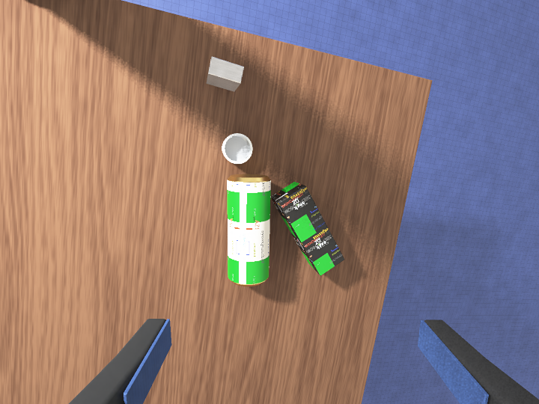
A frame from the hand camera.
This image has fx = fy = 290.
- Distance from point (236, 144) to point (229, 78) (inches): 3.3 inches
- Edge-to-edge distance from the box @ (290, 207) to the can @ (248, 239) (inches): 0.3 inches
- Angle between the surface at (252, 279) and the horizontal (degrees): 1°
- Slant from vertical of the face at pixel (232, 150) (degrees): 90°
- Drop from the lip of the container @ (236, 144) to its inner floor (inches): 0.6 inches
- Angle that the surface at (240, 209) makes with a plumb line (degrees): 58°
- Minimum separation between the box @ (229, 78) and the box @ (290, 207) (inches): 5.4 inches
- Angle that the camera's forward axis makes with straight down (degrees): 18°
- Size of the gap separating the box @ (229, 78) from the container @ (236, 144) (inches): 2.0 inches
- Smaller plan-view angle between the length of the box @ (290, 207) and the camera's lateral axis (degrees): 60°
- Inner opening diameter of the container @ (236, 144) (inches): 1.2 inches
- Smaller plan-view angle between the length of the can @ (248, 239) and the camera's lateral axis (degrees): 89°
